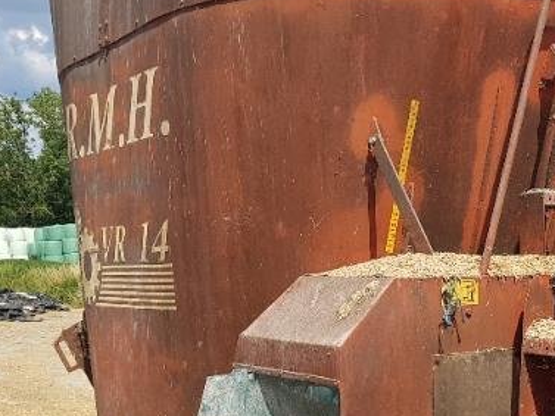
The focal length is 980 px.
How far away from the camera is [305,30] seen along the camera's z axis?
412 cm

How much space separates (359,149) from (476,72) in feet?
1.91

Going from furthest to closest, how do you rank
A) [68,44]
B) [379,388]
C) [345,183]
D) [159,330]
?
[68,44]
[159,330]
[345,183]
[379,388]

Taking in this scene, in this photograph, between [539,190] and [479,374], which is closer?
[479,374]

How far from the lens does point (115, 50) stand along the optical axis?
5.16m

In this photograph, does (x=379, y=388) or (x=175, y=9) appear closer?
(x=379, y=388)

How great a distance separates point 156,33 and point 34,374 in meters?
11.9

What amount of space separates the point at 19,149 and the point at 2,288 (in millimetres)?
30223

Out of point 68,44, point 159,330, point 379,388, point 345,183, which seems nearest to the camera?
point 379,388

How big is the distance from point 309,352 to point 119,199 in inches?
83.5

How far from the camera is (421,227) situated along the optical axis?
4.05m

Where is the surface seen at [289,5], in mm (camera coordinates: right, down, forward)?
(54, -828, 4132)

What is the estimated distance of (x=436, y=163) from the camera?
162 inches

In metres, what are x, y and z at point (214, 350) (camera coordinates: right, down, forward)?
(-0.28, 0.64, 4.46)

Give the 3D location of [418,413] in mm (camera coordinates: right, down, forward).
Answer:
(496, 726, 3407)

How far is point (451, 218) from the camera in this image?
414cm

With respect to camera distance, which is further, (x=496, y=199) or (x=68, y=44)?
(x=68, y=44)

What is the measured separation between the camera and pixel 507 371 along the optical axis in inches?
140

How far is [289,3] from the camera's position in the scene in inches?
163

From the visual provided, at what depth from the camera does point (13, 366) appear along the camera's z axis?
16.5 meters

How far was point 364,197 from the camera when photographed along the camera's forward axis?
409 cm

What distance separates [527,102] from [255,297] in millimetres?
1446

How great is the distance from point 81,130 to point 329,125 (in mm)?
2180
